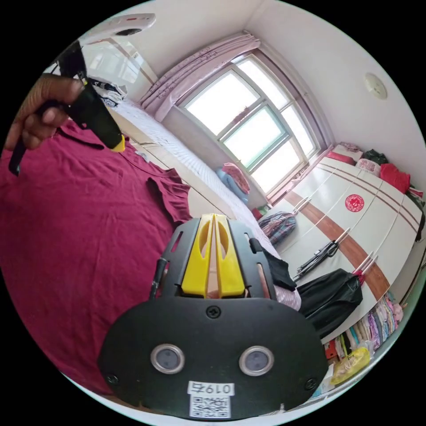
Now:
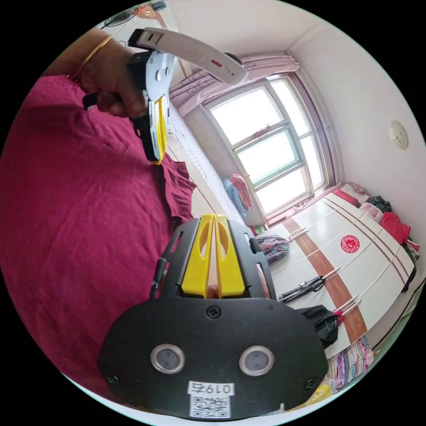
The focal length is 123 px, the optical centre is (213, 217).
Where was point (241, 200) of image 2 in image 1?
[239, 186]
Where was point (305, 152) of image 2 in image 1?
[289, 123]
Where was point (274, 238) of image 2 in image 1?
[280, 215]
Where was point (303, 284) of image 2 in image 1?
[318, 252]
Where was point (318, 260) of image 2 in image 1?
[327, 225]
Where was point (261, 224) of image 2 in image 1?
[264, 205]
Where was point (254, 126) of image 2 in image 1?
[233, 111]
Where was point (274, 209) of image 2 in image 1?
[273, 186]
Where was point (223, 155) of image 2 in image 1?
[210, 147]
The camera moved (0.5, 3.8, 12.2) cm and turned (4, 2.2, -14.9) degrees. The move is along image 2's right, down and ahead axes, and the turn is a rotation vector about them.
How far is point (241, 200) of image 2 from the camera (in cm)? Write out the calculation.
Same point in image 1: (239, 186)
Lens distortion: small
Corrected for the turn = (239, 186) rotated by (-4, -2.2, 14.9) degrees = (240, 202)
Disparity in y = 202 - 200 = 2 px, too small to triangulate
Depth ~ 348.7 cm
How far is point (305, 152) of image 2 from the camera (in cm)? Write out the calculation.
Same point in image 1: (289, 123)
Lens distortion: too large to triangulate
Depth ~ 376.5 cm
